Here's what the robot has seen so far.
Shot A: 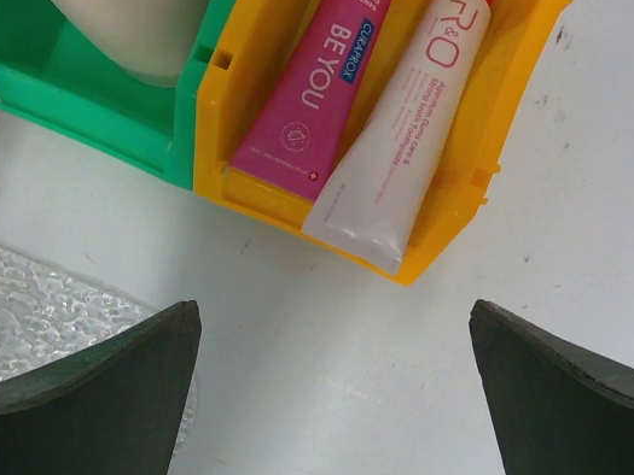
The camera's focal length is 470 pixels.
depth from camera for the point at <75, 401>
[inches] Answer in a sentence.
That's 3.2 inches.
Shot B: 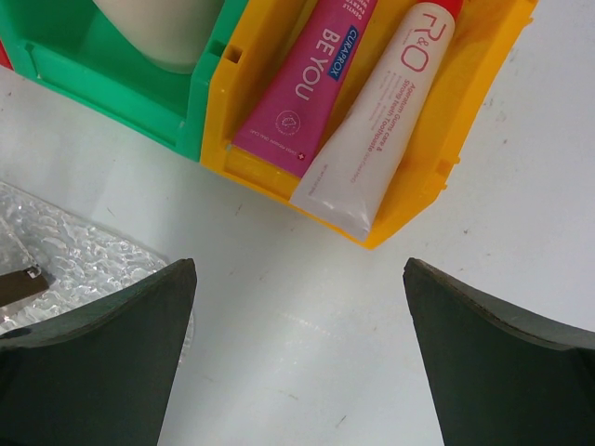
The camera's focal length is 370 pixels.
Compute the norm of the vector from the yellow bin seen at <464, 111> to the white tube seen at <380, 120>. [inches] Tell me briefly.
Estimated: 1.7 inches.
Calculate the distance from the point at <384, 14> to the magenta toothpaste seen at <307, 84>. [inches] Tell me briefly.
~3.3 inches
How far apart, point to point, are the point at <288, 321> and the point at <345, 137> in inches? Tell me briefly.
Straight line: 5.4 inches.
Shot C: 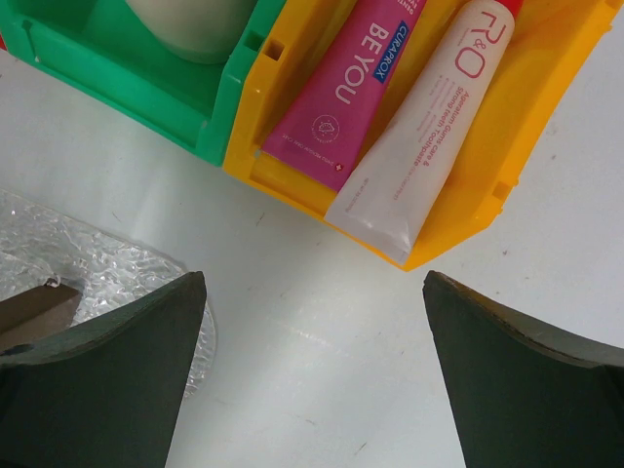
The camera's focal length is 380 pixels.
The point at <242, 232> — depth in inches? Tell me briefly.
Roughly 9.5 inches from the viewpoint.
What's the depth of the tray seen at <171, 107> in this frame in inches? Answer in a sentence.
I'd say 7.5 inches.
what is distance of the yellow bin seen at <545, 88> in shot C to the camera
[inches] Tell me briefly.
6.3 inches from the camera.
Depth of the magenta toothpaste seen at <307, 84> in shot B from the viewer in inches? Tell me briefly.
Approximately 7.9 inches.
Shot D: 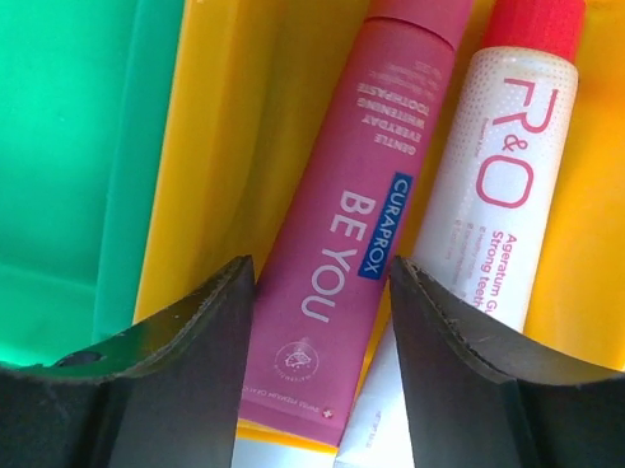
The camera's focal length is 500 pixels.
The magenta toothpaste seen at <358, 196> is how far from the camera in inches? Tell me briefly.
Somewhere near 5.5 inches.
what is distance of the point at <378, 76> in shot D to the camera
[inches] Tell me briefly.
5.3 inches or so.
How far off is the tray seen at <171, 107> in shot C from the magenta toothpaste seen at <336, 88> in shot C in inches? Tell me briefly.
Around 3.3 inches.
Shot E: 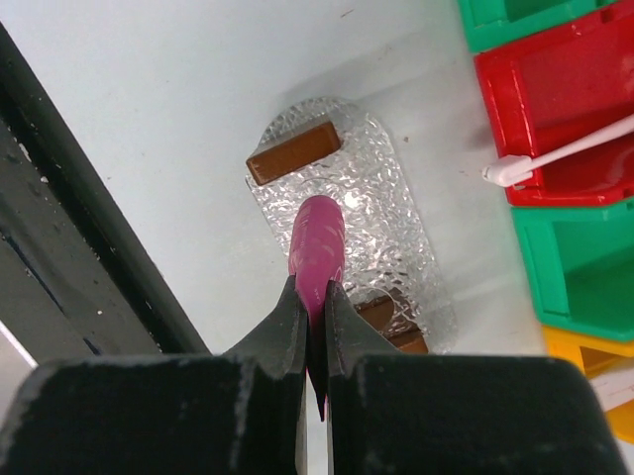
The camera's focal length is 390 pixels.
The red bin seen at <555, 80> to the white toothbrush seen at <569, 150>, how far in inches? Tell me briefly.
Close to 2.5 inches.
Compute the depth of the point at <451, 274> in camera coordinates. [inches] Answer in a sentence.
The point at <451, 274> sits about 14.3 inches away.
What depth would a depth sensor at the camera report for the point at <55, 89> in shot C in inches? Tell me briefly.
Maybe 8.9 inches.
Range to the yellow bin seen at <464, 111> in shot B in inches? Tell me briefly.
About 6.8 inches.
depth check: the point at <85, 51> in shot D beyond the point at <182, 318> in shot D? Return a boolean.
True
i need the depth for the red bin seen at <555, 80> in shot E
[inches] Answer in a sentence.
The depth is 11.9 inches.
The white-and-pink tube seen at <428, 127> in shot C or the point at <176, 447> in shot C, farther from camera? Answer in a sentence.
The point at <176, 447> in shot C is further.
